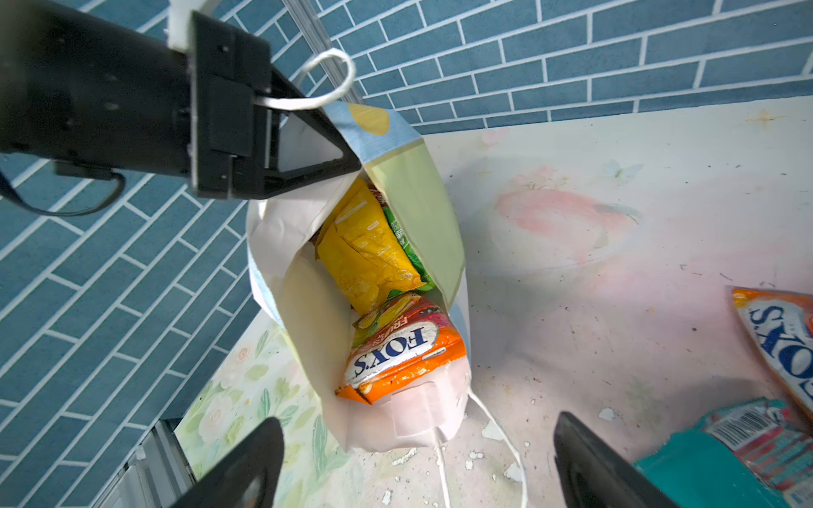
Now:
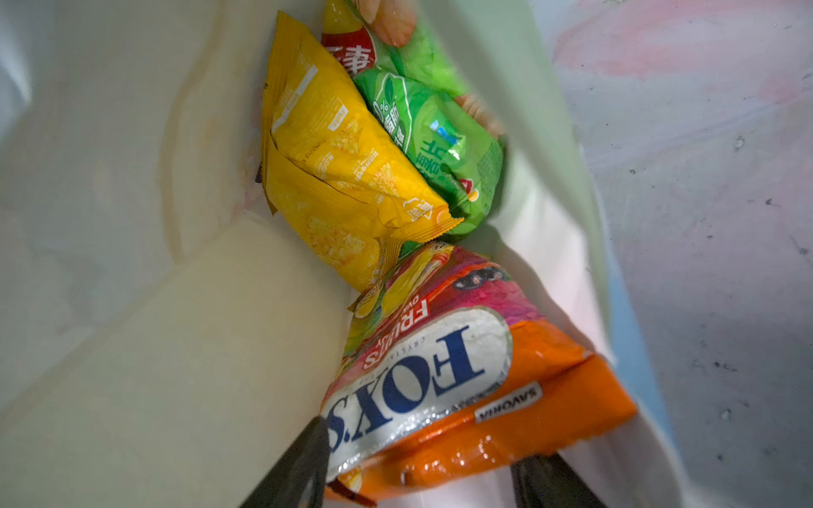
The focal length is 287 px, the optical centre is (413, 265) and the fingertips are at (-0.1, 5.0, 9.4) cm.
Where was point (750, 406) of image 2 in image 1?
[542, 398]
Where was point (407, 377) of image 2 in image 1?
[397, 344]
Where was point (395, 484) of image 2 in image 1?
[386, 386]
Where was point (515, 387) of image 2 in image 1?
[437, 348]
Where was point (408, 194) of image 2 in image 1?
[402, 267]
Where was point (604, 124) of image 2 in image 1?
[511, 252]
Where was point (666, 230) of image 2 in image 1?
[527, 314]
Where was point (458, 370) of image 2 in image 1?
[418, 341]
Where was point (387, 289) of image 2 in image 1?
[381, 314]
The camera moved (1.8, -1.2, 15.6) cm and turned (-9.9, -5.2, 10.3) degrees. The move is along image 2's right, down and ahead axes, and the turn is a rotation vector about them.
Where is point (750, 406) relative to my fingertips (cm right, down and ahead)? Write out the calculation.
Match in image 1: (542, 398)
Lens distortion: small
Corrected for the turn = (542, 398) rotated by (9.9, 5.2, -10.3) degrees = (584, 320)
Parallax in x = 584 - 750 = -166 px
Pixels from centre = 584 - 413 = 171 px
Depth = (focal length × move right - pixels from centre × move ahead) / parallax = (287 × 1.8 - 171 × 15.6) / (-166) = (516.6 - 2667.6) / (-166) = -2151 / (-166) = 13.0 cm
Right of the camera ≈ 15.4 cm
Down from the camera ≈ 6.0 cm
From the fingertips = (right, down, depth) - fingertips = (15.4, 6.0, 13.0) - (-0.1, 5.0, 9.4) = (15.5, 1.0, 3.6) cm
Is that point where the fingertips would close? no
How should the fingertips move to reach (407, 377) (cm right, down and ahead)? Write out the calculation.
Match in image 1: (397, 344)
Lens distortion: small
Corrected for the turn = (397, 344) rotated by (9.9, 5.2, -10.3) degrees = (433, 292)
Parallax in y = 292 - 377 = -85 px
Pixels from centre = 292 - 265 = 27 px
Depth = (focal length × move down - pixels from centre × move ahead) / parallax = (287 × (-1.2) - 27 × 15.6) / (-85) = (-344.4 - 421.2) / (-85) = -765.6 / (-85) = 9.0 cm
Right of the camera ≈ -0.2 cm
Down from the camera ≈ 3.3 cm
From the fingertips = (right, down, depth) - fingertips = (-0.2, 3.3, 9.0) - (-0.1, 5.0, 9.4) = (-0.1, -1.7, -0.4) cm
Is that point where the fingertips would close? maybe
